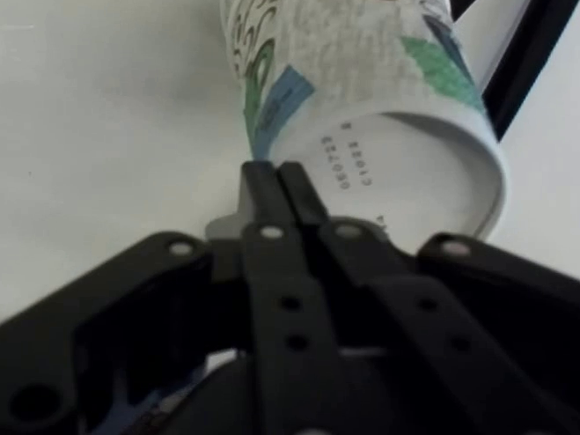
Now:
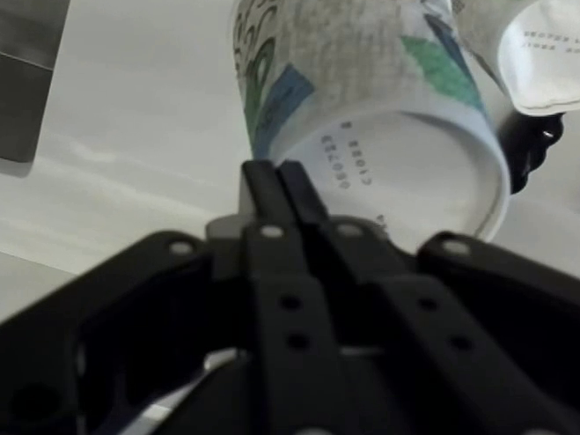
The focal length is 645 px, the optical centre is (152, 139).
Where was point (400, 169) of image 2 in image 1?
moved
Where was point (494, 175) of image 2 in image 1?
moved
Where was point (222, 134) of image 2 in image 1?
out of view
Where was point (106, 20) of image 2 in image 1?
out of view
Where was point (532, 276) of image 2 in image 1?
on the gripper
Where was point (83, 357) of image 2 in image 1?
on the gripper
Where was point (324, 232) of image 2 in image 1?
on the gripper
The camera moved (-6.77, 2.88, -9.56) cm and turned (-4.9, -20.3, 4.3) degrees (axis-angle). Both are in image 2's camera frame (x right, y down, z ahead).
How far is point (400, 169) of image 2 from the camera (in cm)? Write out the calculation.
In image 1: it moved, so can't triangulate
Estimated depth ≈ 18.2 cm
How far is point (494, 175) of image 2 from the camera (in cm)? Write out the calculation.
In image 1: it moved, so can't triangulate
Estimated depth ≈ 17.6 cm
